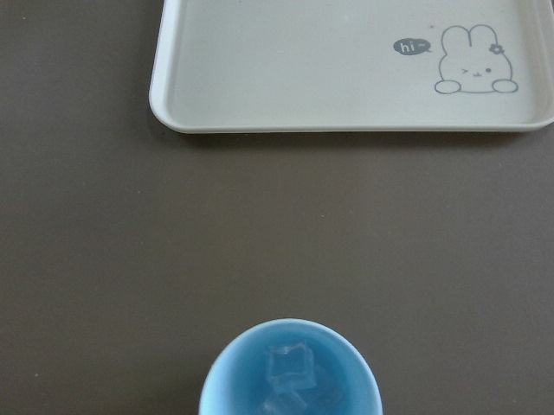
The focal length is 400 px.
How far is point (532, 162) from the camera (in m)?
0.280
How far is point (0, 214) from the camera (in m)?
0.303
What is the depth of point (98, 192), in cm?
30.2
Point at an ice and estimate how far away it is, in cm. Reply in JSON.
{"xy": [291, 373], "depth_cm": 23.1}
